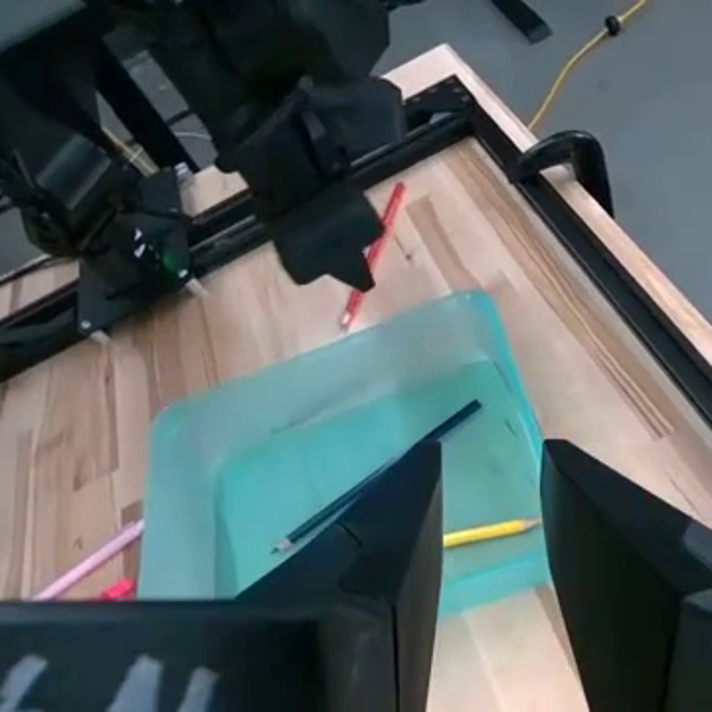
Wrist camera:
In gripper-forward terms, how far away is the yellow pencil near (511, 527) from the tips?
approximately 10 inches
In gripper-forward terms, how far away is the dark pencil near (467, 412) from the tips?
approximately 13 inches
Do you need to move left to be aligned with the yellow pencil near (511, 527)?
no
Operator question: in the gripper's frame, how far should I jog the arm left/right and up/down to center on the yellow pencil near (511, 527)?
right: 1 inch, down: 7 inches
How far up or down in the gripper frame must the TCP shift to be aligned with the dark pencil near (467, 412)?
down: 6 inches
